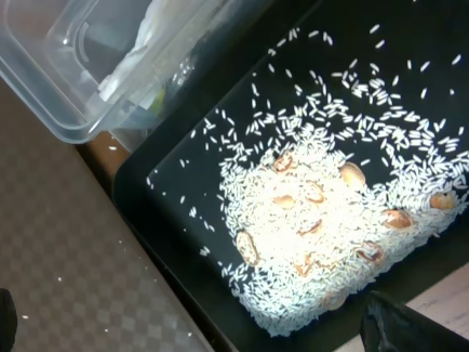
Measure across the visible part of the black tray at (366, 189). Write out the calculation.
Real span ~ 20.0 cm
Opposite edges: (257, 23), (429, 285)
Apparent span = sqrt((429 - 257)**2 + (285 - 23)**2) = 313 px
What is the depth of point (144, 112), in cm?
25.9
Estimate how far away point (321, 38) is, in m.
0.239
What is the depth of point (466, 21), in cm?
21.3
